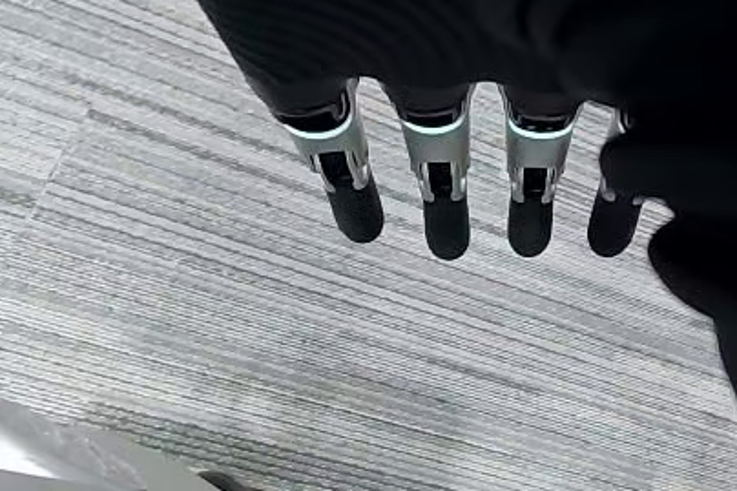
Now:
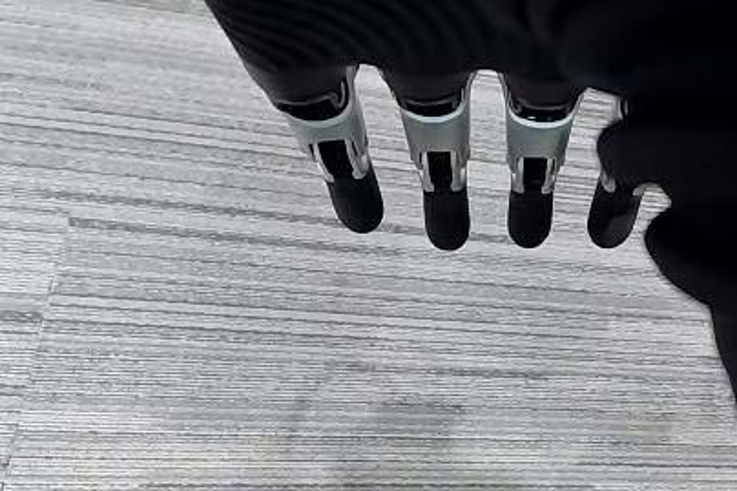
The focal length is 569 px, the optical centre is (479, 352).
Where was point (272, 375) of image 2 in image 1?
[258, 321]
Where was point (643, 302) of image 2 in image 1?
[655, 341]
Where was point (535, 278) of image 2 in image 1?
[551, 289]
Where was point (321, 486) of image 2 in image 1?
[281, 449]
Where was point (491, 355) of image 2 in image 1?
[488, 356]
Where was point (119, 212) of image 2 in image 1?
[142, 116]
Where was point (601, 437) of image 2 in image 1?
[580, 469]
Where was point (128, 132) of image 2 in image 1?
[173, 38]
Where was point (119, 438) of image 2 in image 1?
[81, 348]
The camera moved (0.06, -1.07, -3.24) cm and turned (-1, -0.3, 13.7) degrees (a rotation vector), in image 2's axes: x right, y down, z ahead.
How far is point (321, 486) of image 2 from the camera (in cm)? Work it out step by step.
In image 1: (281, 449)
Lens distortion: small
Corrected for the turn = (281, 449) rotated by (1, 0.3, -13.7) degrees = (312, 482)
Disparity in x = 312 − 321 = -9 px, too small to triangulate
Depth by eye ≈ 53.0 cm
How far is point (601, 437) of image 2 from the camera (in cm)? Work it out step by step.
In image 1: (580, 469)
Lens distortion: small
Corrected for the turn = (580, 469) rotated by (1, 0.3, -13.7) degrees = (606, 431)
Disparity in y = 431 − 437 = -6 px, too small to triangulate
Depth by eye ≈ 59.7 cm
